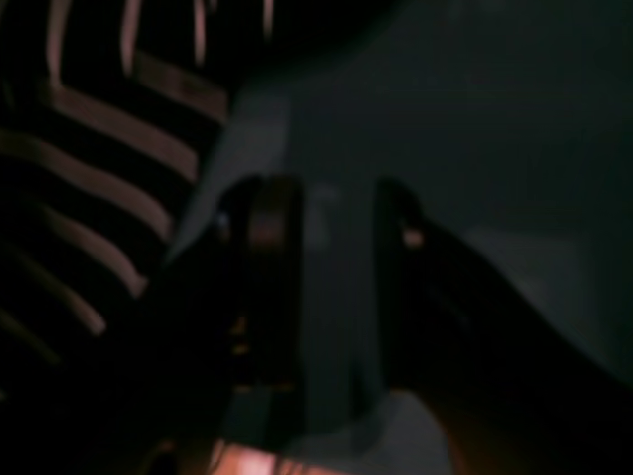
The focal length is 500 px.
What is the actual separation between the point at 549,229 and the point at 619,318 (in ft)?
0.120

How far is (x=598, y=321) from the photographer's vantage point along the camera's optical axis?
0.531 feet

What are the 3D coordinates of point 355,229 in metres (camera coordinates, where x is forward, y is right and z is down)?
(0.182, 0.014, -0.003)

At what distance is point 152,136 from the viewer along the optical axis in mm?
198

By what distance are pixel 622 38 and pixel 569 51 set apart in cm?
1.7

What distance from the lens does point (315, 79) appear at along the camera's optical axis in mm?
188

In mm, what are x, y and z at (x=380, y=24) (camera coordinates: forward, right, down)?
(183, 24, -78)

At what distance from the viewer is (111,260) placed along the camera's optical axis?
0.655 feet

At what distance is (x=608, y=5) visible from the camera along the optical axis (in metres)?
0.167

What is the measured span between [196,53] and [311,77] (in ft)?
0.147

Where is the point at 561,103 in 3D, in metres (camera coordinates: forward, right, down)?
(0.169, 0.085, -0.046)

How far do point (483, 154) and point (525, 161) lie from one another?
0.014m

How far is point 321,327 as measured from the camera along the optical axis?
0.184m

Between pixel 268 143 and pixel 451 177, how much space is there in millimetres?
70

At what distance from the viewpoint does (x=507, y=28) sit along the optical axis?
0.570ft

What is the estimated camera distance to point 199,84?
19.5cm

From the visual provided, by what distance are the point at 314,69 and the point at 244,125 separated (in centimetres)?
3.4

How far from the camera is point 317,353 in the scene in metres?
0.183
